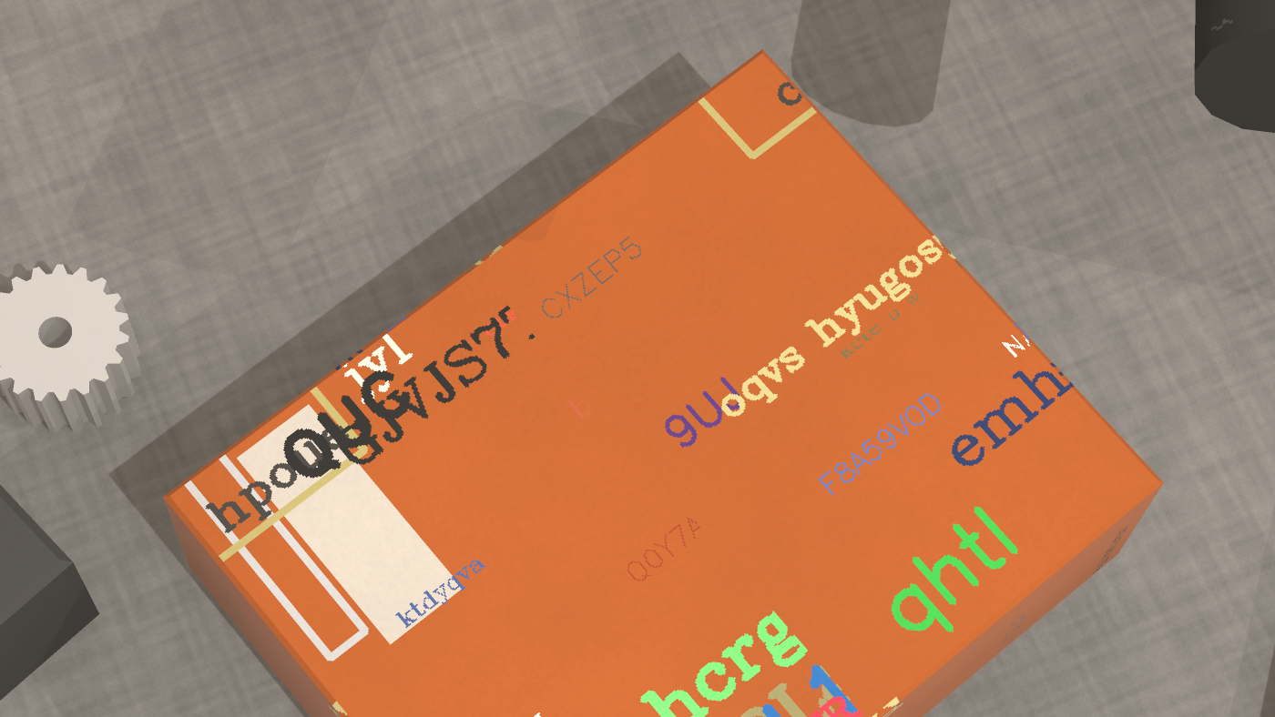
Input: From where this photo was taken, how far away is the gear at <66, 349>?
Output: 484 mm.
Input: What's the depth to the spot at pixel <870, 368>?
Output: 462 mm.
Input: Is the box at <673, 459> less than 270 mm away from where the picture was taken? Return a boolean.
Output: False
Input: Any idea how far the box at <673, 459> is from the gear at <66, 349>?
Output: 103 mm.
